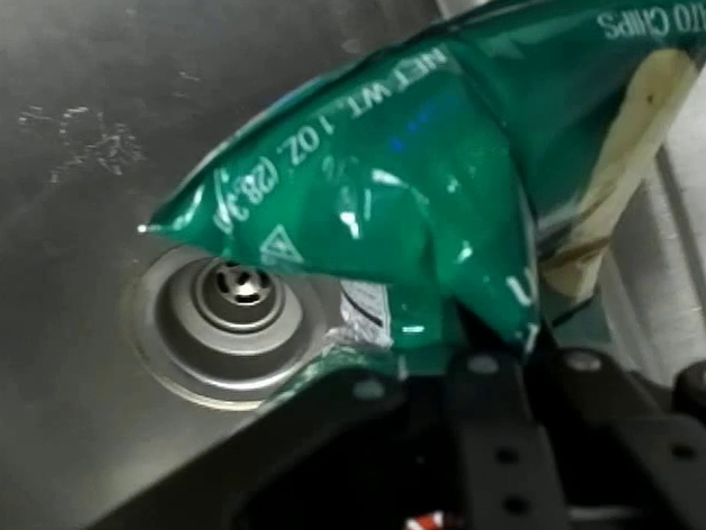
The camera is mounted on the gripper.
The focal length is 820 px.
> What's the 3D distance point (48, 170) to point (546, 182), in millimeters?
I get 350 millimeters.
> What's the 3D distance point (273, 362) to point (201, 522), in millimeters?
I get 409 millimeters.
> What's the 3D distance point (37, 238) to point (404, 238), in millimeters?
I get 362 millimeters.
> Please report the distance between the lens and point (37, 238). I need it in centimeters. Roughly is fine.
Roughly 44 centimeters.
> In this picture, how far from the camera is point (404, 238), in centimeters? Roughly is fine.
The camera is 13 centimeters from point (404, 238).
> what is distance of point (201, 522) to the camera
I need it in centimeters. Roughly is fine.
Depth: 9 centimeters.
